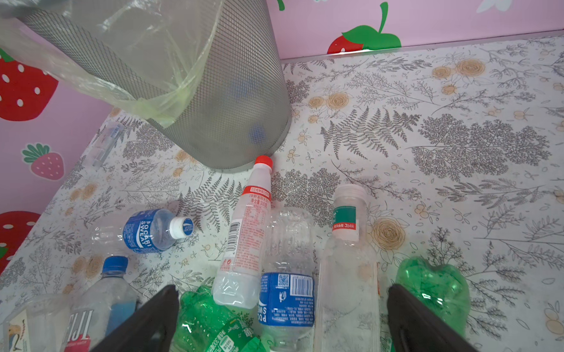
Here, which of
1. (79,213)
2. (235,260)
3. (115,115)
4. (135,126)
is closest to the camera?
(235,260)

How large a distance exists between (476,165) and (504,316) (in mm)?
165

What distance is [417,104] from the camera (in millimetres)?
351

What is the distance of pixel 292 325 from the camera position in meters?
0.213

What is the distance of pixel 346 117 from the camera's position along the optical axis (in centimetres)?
38.0

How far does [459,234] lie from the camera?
0.258m

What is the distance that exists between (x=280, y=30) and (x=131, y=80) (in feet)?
1.225

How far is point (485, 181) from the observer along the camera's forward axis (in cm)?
27.4

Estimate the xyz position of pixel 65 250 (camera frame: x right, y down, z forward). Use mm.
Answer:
(-430, 138, 429)

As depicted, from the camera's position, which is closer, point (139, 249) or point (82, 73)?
point (82, 73)

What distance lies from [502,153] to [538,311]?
6.89 inches

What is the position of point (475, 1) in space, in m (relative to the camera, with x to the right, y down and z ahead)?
(0.324, -0.274, 0.357)

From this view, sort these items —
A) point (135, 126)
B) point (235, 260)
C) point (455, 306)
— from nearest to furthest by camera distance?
point (455, 306)
point (235, 260)
point (135, 126)

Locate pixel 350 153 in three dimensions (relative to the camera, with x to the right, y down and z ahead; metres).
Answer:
(0.110, -0.034, 0.347)

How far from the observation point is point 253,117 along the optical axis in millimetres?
312

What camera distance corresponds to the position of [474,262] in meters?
0.242

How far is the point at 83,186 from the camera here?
502 mm

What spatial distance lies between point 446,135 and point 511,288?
0.189 m

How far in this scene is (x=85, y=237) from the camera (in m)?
0.429

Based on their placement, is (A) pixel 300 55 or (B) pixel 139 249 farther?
(A) pixel 300 55

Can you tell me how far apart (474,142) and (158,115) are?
410mm

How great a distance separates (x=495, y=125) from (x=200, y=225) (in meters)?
0.467

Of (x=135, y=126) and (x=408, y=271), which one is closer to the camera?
(x=408, y=271)
